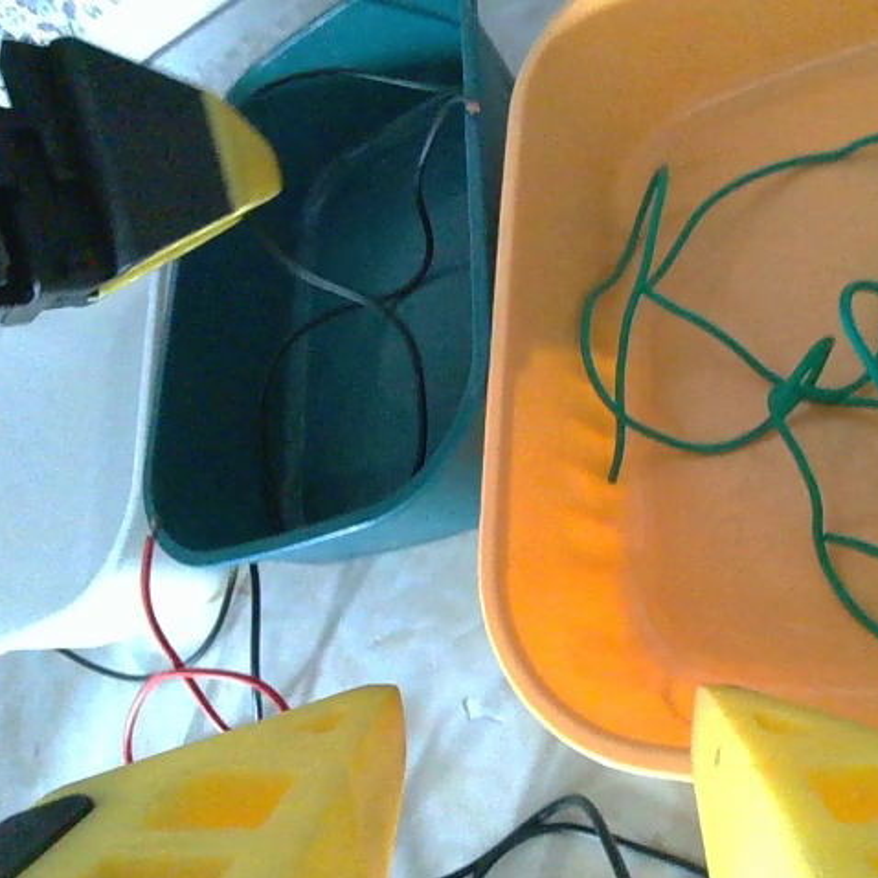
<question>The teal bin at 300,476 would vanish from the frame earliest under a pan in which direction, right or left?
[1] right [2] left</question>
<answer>1</answer>
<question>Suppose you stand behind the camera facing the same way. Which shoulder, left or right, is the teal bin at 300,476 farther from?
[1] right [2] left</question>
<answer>1</answer>
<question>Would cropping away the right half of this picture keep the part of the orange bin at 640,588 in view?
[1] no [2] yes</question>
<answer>1</answer>
